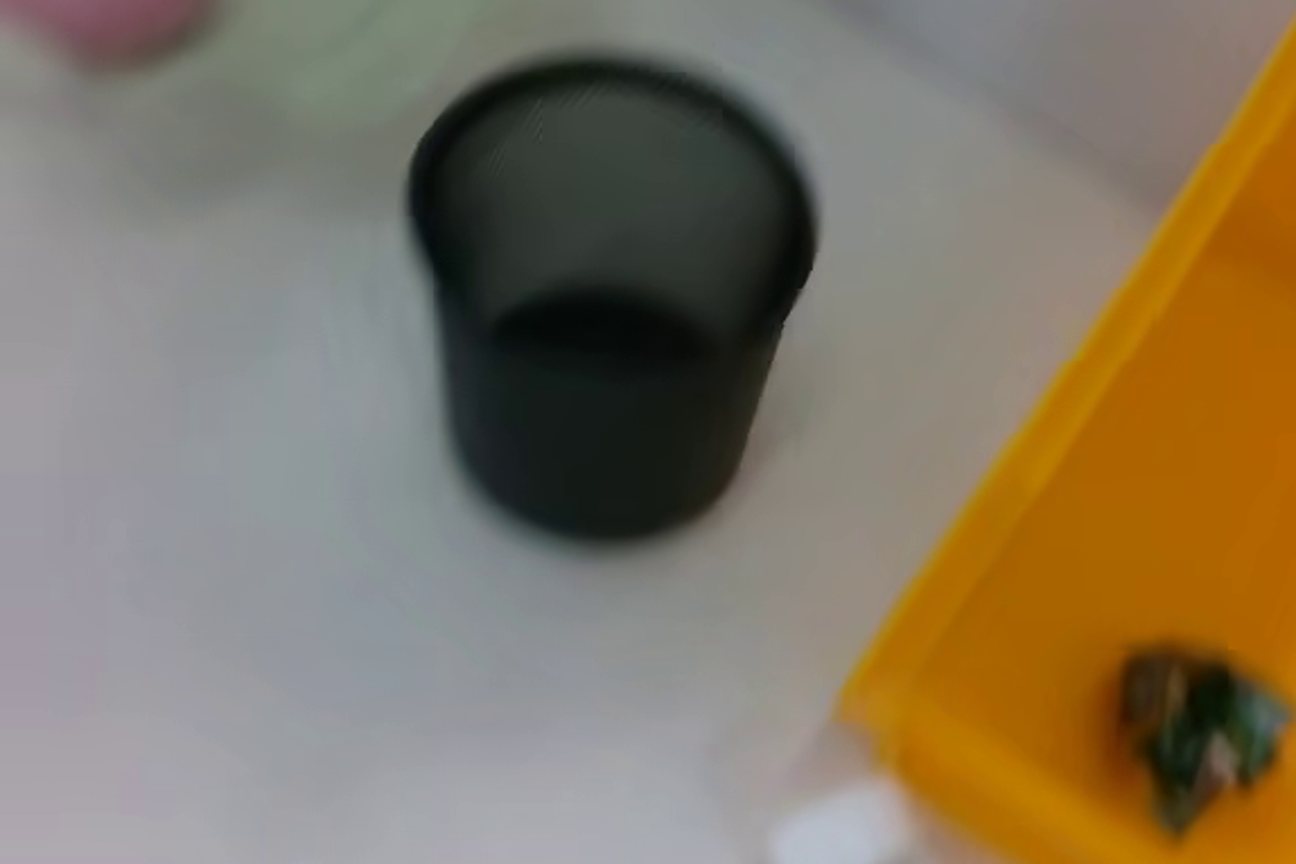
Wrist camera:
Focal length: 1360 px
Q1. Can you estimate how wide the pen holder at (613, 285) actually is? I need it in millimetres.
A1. Approximately 79 millimetres.

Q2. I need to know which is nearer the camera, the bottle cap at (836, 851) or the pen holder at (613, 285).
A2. The bottle cap.

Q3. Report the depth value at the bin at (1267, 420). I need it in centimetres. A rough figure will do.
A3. Approximately 40 centimetres.

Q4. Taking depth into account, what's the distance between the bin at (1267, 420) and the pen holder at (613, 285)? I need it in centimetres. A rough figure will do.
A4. Approximately 20 centimetres.

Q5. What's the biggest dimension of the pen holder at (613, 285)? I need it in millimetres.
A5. Approximately 115 millimetres.

